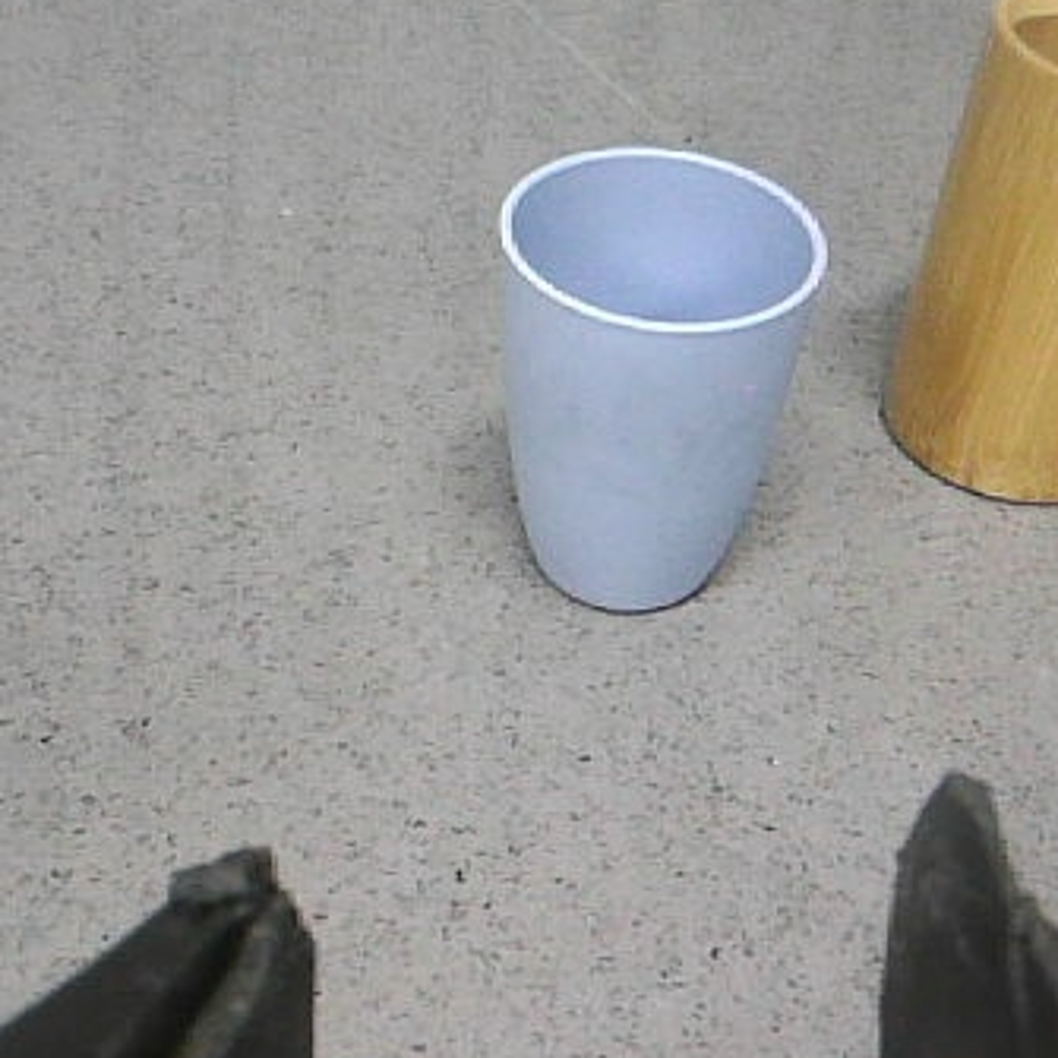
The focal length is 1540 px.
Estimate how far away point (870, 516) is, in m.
0.468
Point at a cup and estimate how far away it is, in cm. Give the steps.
Position in the image: (664, 270)
Opposite edges: (659, 151), (676, 602)
Size in pixels = √((676 - 659)² + (602 - 151)²) = 451 px
True size ≈ 11.8 cm
Depth = focal length · true size / size in pixels = 1540 · 11.8 / 451 = 40.3 cm
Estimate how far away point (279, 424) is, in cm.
47.1
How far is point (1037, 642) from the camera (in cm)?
43.7
